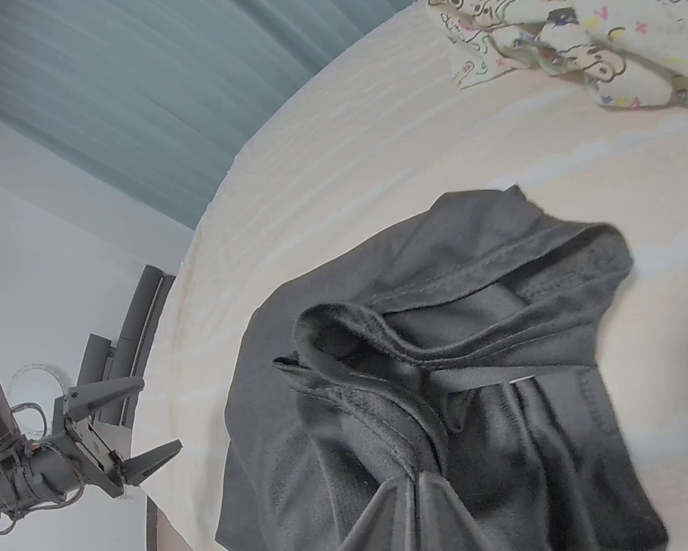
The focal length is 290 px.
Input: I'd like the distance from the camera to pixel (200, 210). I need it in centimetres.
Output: about 229.1 centimeters
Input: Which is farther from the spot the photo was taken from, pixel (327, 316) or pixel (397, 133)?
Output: pixel (397, 133)
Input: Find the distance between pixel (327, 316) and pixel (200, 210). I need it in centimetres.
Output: about 249.5 centimeters
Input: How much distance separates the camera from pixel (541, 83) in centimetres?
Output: about 18.4 centimeters
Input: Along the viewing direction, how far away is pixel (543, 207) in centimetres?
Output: about 13.6 centimeters
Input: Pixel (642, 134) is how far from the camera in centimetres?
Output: about 10.6 centimeters
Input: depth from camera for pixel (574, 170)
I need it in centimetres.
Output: about 13.1 centimeters
